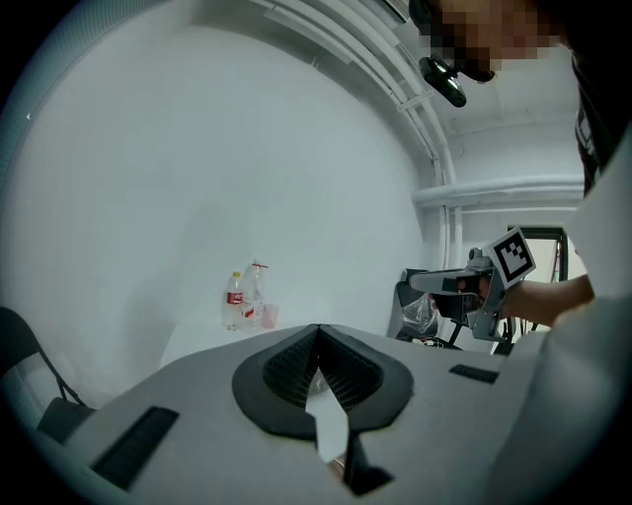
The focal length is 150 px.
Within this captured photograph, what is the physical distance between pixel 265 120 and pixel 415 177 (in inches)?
82.77

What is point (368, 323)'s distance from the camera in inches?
46.29

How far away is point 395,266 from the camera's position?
1.408m

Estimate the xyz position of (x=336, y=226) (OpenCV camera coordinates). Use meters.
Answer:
(0.123, -0.158, 0.904)

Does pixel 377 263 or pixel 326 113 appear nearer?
pixel 326 113

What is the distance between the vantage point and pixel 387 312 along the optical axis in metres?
1.371

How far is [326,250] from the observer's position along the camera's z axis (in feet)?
2.836

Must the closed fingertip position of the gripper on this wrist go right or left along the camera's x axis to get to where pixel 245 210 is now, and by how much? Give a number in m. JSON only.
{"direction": "left", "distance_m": 0.313}

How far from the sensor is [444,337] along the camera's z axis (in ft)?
4.524

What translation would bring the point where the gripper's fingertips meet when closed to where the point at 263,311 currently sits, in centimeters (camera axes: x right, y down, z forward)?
(-23.4, 20.0, 48.1)

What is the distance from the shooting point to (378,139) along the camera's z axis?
1231 millimetres

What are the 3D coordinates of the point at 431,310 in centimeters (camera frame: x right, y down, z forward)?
(120.6, 61.5, 128.3)

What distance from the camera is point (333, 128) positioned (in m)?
0.877

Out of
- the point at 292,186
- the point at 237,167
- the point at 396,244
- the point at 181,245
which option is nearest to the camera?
the point at 181,245

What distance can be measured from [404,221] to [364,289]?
981 mm

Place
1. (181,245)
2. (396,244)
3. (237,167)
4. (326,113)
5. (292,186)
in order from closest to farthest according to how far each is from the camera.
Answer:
(181,245)
(237,167)
(292,186)
(326,113)
(396,244)

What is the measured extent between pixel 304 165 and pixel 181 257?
2.433ft

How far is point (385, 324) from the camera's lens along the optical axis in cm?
136.6

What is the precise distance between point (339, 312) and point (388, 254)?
2.404ft

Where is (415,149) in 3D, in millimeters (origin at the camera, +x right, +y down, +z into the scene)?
(1604, -1670, 1872)

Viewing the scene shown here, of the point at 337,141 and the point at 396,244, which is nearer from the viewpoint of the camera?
the point at 337,141

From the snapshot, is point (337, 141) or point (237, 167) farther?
point (337, 141)

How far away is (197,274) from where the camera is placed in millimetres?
489

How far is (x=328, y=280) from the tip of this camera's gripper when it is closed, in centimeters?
78.7

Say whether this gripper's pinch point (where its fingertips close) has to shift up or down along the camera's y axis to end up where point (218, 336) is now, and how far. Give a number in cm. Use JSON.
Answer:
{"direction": "down", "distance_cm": 28.1}

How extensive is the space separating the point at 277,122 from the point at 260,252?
0.711m

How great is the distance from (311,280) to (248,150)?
733 millimetres
